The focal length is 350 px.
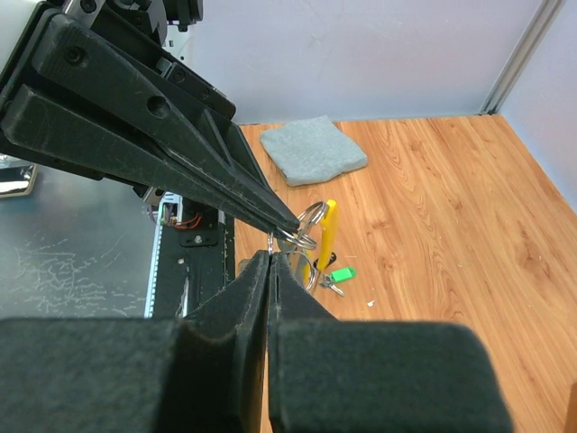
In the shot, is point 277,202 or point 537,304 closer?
point 277,202

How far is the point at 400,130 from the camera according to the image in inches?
34.23

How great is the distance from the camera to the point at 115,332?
3.3 cm

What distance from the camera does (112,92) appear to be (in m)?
0.134

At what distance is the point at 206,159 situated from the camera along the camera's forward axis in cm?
15.3

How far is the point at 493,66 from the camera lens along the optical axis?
86.9 centimetres

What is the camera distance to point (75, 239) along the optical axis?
2.127ft

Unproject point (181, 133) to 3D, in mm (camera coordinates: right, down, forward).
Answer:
(-44, -34, 148)

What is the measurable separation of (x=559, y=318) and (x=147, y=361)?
747 mm

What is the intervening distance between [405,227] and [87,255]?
59.8cm

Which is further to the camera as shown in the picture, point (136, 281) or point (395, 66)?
point (395, 66)

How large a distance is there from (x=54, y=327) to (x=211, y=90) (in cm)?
17.5

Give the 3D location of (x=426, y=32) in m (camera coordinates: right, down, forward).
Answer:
(0.318, -0.410, 0.782)

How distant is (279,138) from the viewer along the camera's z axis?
0.811m

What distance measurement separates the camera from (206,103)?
19.0cm

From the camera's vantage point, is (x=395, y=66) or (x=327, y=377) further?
(x=395, y=66)

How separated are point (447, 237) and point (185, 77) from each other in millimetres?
632

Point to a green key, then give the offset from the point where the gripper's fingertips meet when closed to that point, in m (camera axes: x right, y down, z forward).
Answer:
(341, 272), offset (0.105, 0.084, 0.472)
